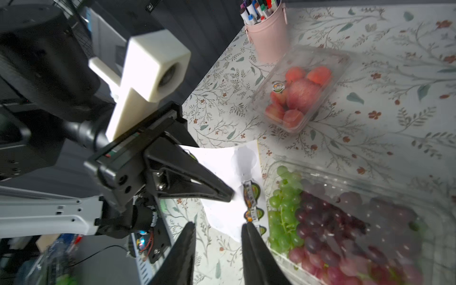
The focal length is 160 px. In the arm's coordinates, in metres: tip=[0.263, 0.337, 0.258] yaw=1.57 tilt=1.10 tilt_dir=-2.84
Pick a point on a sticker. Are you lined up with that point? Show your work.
Sticker: pixel (277, 84)
Going straight down, the gripper lands at: (287, 241)
Offset right in the picture ≈ 0.041 m, after correcting for the viewing angle (in raw pixels, the point is left of the landing spot)
Offset up in the picture ≈ 0.261 m
Picture right, in the arm's axes = (cos(yaw), sin(yaw)) = (cos(1.57), sin(1.57)) = (0.001, 1.000)
Picture up, in the arm's axes = (-sin(yaw), cos(yaw)) = (-1.000, 0.001)
Move = offset right × picture right + offset up × picture up = 0.041 × (0.001, 1.000) + 0.261 × (-1.000, 0.001) = (-0.261, 0.041) m
Goal = tip + move = (0.263, 0.337) + (-0.261, 0.041) = (0.002, 0.378) m
Distance to move = √((-0.261)² + 0.041²) = 0.264 m
Lined up (within 0.02 m)? 0.264 ≥ 0.02, so no
